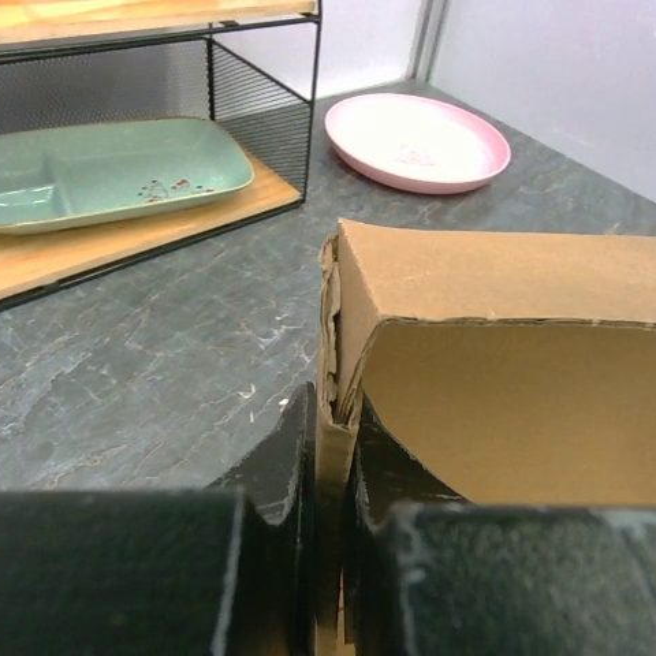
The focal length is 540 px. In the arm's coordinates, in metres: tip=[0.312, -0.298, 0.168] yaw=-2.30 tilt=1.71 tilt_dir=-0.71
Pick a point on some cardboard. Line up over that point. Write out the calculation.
Cardboard: at (545, 368)
Where the gripper would land: (334, 396)
Gap right in the picture ≈ 0.068 m
Gap up in the picture ≈ 0.019 m
Picture right, in the arm's axes = (cos(yaw), sin(yaw)) = (cos(-2.30), sin(-2.30)) = (-0.666, -0.746)
Picture up, in the arm's axes = (-sin(yaw), cos(yaw)) = (0.746, -0.666)
Move = gap right · picture right + gap up · picture up = 0.068 · (-0.666, -0.746) + 0.019 · (0.746, -0.666) = (-0.031, -0.063) m
New position = tip + move = (0.312, -0.298) + (-0.031, -0.063) = (0.281, -0.361) m
Distance to move = √((-0.031)² + (-0.063)²) = 0.070 m
Lined up already (within 0.02 m)? 0.070 ≥ 0.02, so no
